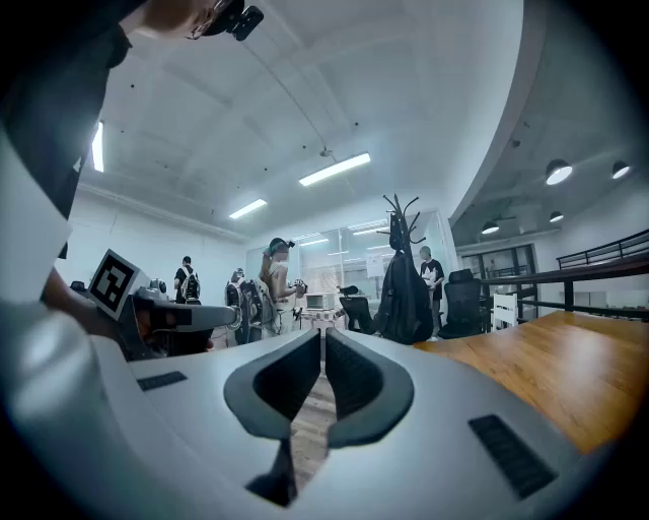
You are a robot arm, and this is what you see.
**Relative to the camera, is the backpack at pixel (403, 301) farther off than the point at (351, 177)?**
no

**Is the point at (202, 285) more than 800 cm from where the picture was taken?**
no

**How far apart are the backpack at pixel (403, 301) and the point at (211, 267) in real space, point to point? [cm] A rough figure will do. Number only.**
469

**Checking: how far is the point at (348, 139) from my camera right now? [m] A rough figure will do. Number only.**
2.39

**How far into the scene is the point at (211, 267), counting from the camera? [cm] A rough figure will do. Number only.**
372

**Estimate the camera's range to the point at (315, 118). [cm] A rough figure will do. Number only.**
198

